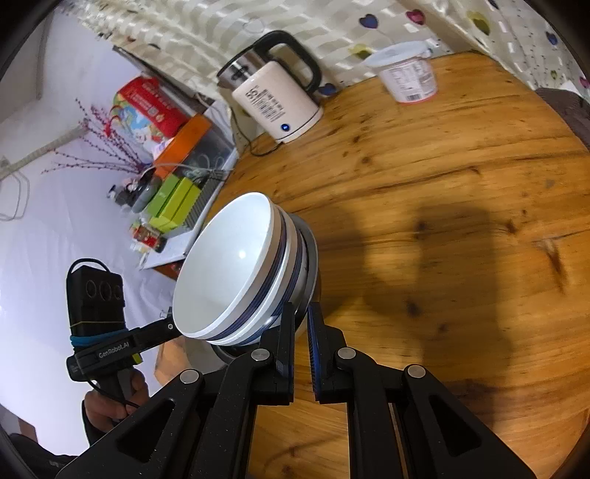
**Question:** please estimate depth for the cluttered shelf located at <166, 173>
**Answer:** 679 millimeters

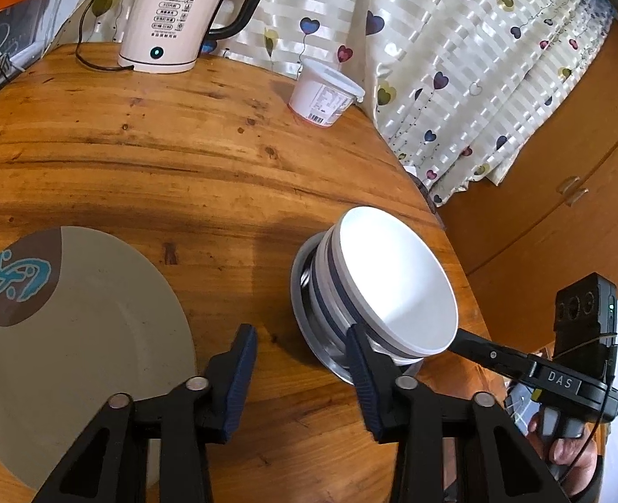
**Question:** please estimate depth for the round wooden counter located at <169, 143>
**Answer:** 232 millimeters

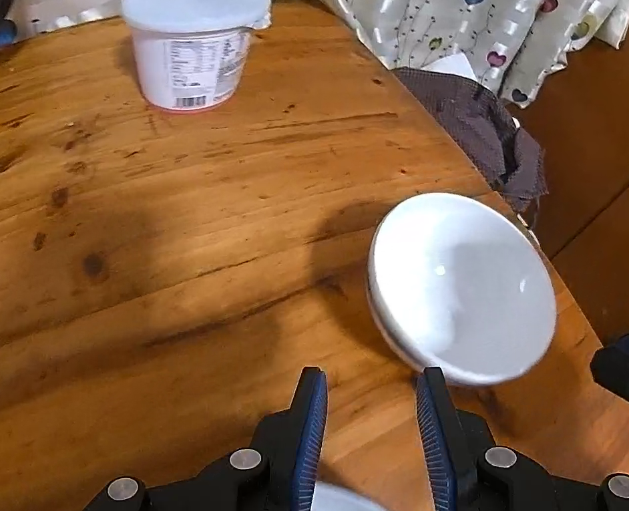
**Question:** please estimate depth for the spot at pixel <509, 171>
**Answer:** 631 millimeters

